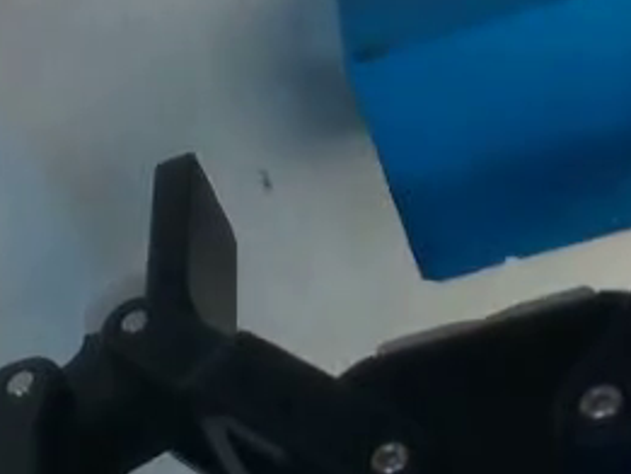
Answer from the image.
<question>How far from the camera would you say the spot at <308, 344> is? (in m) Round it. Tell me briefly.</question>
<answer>The depth of the spot at <308, 344> is 0.33 metres.</answer>
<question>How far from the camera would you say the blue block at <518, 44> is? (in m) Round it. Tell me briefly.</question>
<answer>The depth of the blue block at <518, 44> is 0.22 metres.</answer>
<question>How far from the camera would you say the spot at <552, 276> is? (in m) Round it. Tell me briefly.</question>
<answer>The depth of the spot at <552, 276> is 0.32 metres.</answer>
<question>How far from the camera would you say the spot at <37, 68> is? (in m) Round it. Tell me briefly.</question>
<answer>The depth of the spot at <37, 68> is 0.28 metres.</answer>
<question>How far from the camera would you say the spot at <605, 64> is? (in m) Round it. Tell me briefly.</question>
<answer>The depth of the spot at <605, 64> is 0.23 metres.</answer>
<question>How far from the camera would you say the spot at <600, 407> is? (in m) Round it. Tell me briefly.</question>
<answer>The depth of the spot at <600, 407> is 0.14 metres.</answer>
